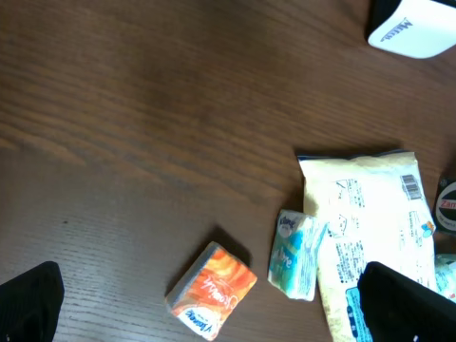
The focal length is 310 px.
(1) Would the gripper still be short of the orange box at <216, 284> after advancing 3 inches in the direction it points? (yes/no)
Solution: Yes.
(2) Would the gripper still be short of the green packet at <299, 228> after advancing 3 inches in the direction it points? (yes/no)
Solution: Yes.
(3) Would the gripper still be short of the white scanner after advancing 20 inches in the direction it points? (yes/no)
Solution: No.
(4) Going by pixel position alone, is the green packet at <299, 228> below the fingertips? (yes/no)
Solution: No.
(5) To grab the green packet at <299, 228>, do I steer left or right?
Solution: Right.
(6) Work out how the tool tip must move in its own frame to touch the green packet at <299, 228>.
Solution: 3 inches right / 4 inches down / 6 inches forward.
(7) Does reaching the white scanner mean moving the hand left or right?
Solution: Right.
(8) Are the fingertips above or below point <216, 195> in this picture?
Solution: Below.
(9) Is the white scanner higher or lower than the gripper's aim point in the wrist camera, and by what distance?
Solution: 3 inches up.
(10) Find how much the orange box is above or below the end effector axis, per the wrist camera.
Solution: 5 inches down.
